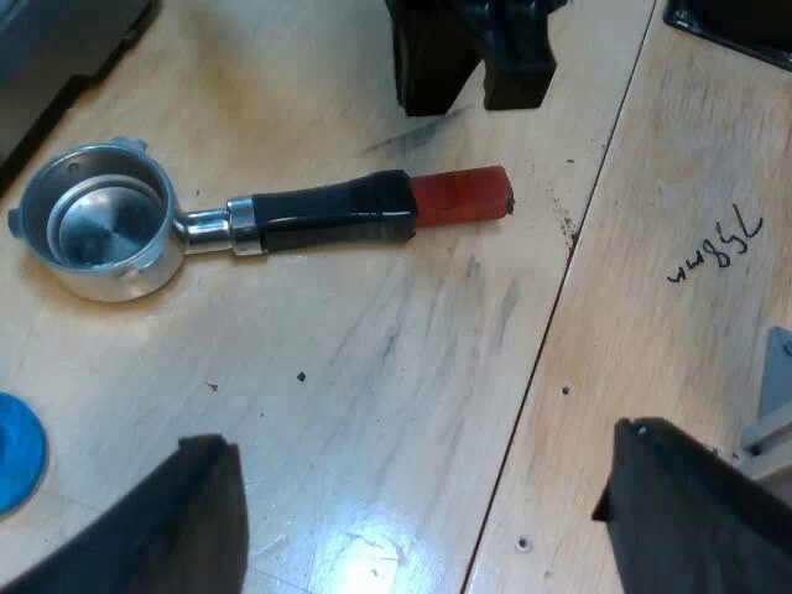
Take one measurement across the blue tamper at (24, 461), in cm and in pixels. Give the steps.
True size ≈ 3.8 cm
Opposite edges: (24, 402), (24, 504)
Apparent size = 504 - 402 = 102 px
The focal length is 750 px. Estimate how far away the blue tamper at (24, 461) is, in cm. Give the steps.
Depth = focal length · true size / apparent size = 750 · 3.8 / 102 = 27.9 cm
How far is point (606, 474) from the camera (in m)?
0.317
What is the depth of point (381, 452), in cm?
31.0
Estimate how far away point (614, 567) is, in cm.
30.1
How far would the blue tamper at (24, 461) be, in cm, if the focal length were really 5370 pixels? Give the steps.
Depth = focal length · true size / apparent size = 5370 · 3.8 / 102 = 200.1 cm
